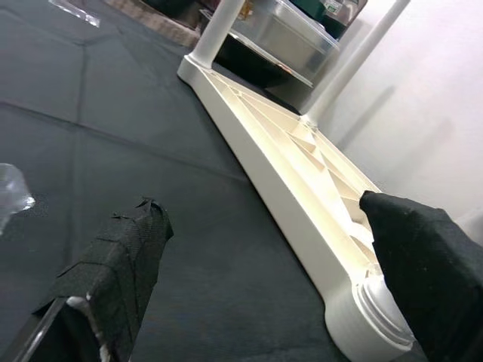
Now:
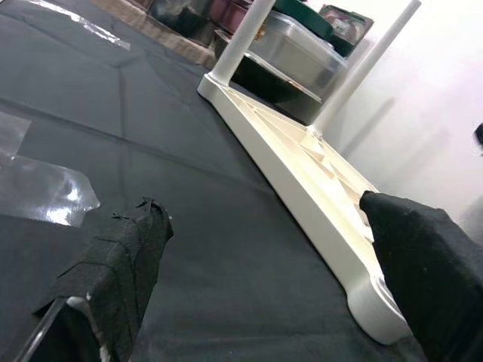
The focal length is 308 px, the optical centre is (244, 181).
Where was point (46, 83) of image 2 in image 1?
out of view
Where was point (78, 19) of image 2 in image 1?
out of view
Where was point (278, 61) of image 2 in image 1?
[267, 43]
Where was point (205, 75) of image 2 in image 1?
[185, 56]
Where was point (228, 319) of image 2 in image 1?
[185, 341]
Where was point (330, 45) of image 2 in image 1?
[322, 26]
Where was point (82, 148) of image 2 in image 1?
[19, 136]
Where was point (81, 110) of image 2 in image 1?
[26, 91]
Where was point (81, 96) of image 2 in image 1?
[28, 75]
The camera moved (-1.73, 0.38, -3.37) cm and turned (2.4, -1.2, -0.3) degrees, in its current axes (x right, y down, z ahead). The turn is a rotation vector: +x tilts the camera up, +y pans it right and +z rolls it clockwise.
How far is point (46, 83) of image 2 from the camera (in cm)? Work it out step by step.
In image 1: out of view, so can't triangulate
Depth by eye ≈ 28.5 cm
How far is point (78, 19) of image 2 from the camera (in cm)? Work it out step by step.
In image 1: out of view, so can't triangulate
Depth by eye ≈ 51.5 cm
